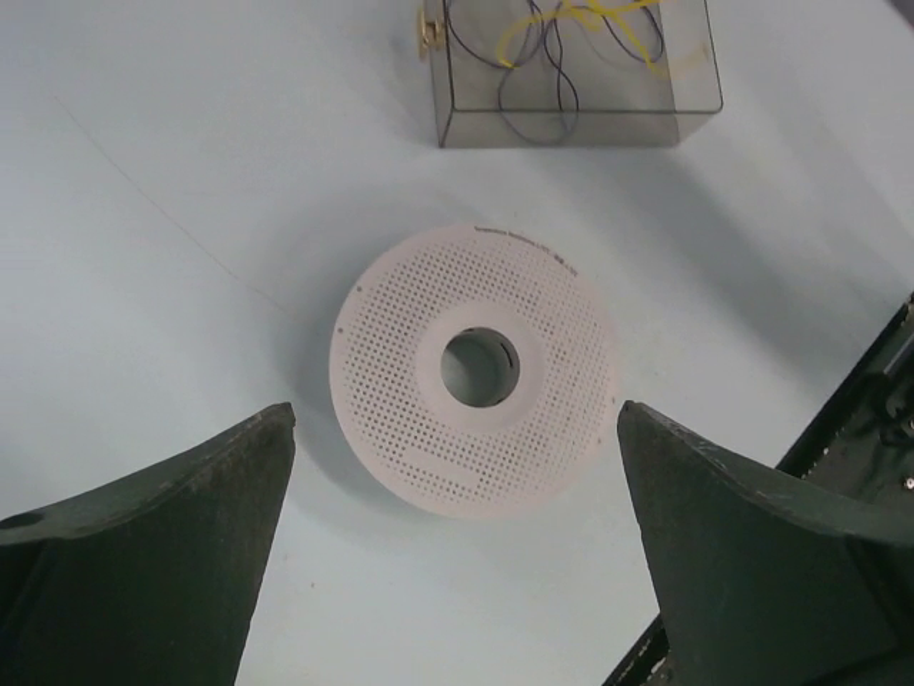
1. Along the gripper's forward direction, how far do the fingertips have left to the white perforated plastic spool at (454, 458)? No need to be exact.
Approx. 0.09 m
